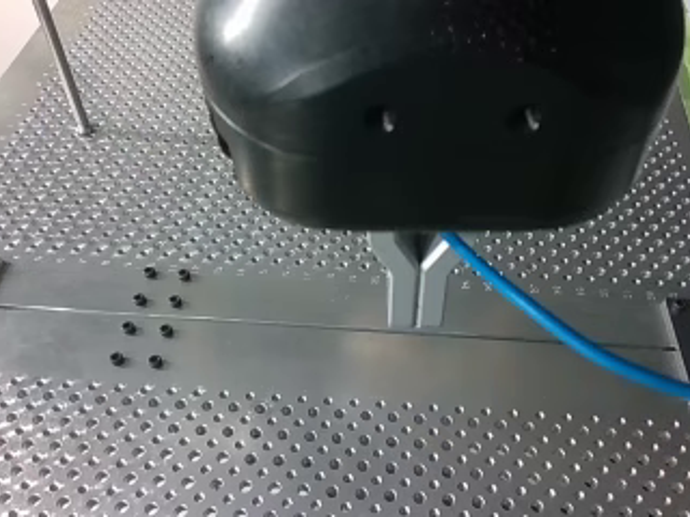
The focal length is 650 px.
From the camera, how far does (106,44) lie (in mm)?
836

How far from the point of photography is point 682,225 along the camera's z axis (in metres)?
0.619

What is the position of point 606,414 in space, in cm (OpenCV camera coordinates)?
(19.8, 11.8, 48.6)

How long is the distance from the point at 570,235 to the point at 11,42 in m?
1.621

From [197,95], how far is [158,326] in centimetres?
32.7

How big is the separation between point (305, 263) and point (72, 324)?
0.653ft

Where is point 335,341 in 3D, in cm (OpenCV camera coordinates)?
(-0.8, 6.8, 53.3)

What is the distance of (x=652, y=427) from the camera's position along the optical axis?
1.568 ft

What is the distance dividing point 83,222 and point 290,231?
194 millimetres

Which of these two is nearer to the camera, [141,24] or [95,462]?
[95,462]

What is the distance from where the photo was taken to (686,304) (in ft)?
1.800

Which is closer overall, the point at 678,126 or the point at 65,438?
the point at 65,438

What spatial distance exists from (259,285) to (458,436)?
0.214m

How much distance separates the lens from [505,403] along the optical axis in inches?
19.39

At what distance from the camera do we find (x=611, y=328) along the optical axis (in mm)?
540

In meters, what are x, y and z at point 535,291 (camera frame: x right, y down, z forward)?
(0.167, 0.029, 0.567)

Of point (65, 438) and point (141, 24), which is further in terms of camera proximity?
point (141, 24)

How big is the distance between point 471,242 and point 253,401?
0.826 ft

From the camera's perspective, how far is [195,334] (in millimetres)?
539

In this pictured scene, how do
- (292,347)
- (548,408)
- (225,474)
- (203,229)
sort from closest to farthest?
1. (225,474)
2. (548,408)
3. (292,347)
4. (203,229)

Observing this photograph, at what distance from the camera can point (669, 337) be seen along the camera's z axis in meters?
0.532

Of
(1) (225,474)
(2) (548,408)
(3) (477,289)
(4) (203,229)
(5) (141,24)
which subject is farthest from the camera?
(5) (141,24)

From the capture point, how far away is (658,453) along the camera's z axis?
46.4 centimetres
